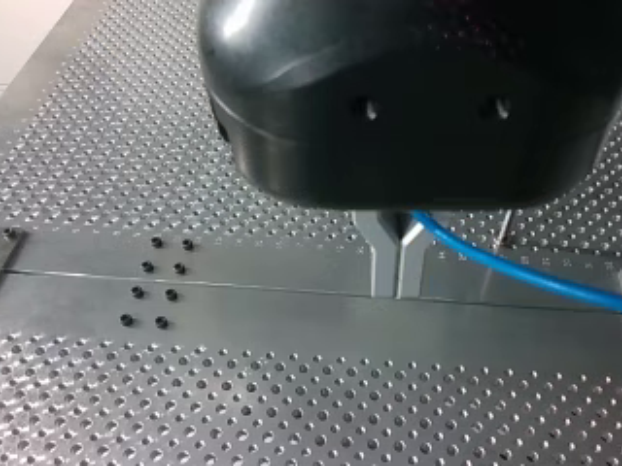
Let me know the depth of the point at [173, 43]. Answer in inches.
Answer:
32.9 in.
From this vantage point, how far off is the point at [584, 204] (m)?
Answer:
0.607 m.
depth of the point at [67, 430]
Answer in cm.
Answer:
46.1 cm.
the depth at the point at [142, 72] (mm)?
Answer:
787 mm.
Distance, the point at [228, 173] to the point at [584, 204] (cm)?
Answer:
38.2 cm.
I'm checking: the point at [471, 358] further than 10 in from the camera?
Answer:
Yes.
